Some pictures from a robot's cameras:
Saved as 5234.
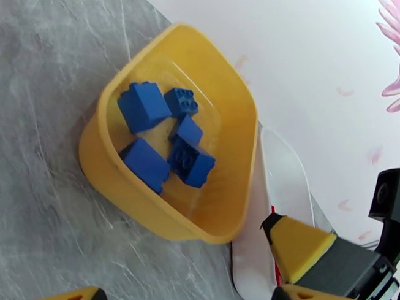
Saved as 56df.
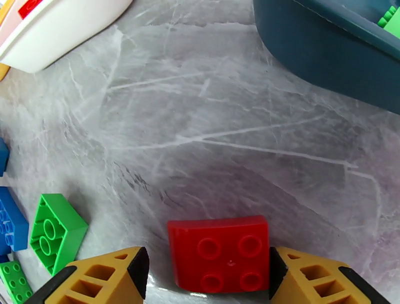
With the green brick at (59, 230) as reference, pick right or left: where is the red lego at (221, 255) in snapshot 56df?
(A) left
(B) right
(B)
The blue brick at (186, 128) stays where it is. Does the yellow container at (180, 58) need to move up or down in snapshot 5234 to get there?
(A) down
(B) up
(A)
